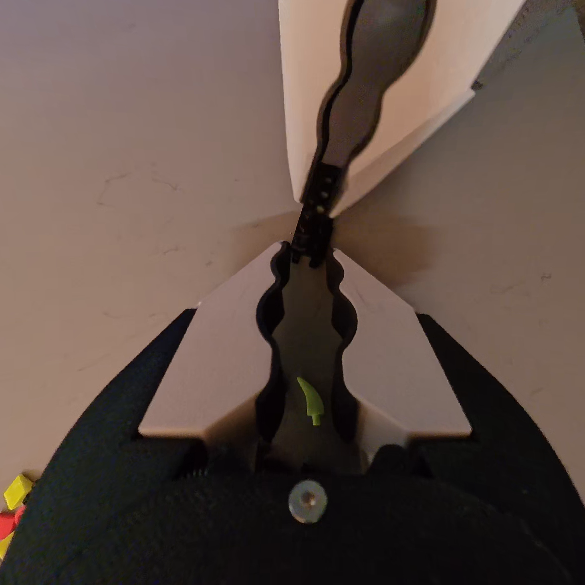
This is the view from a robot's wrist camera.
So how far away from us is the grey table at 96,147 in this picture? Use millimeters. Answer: Approx. 163 mm
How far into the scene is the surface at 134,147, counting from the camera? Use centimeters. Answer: Approx. 16.3 cm
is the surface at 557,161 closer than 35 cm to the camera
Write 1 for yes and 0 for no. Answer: 1
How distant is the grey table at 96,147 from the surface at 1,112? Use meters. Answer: Approx. 0.050 m
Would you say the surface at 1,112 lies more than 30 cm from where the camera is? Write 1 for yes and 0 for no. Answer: 0
